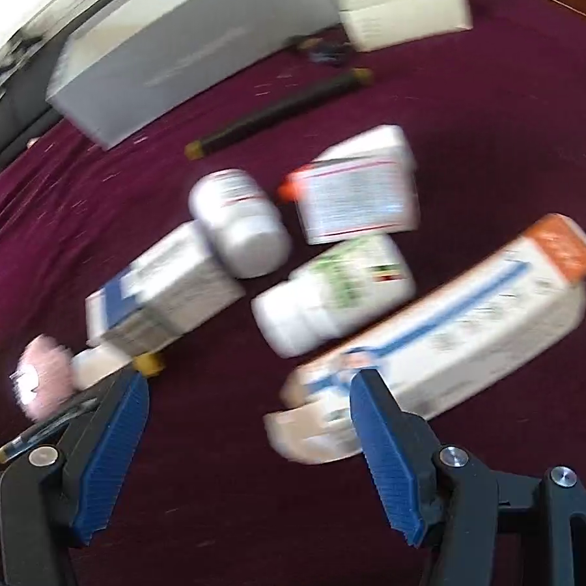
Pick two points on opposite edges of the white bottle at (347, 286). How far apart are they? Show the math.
True size ~ 6.4 cm
Endpoints: (264, 335), (401, 255)
Apparent size = sqrt((401 - 264)**2 + (335 - 255)**2) = 159 px
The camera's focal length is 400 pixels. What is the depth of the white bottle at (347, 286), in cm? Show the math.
Depth = focal length * true size / apparent size = 400 * 6.4 / 159 = 16.1 cm
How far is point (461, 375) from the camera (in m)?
0.122
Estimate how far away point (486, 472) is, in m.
0.066
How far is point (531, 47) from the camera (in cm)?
20.2
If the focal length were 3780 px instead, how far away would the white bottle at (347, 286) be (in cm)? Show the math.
Depth = focal length * true size / apparent size = 3780 * 6.4 / 159 = 152.2 cm
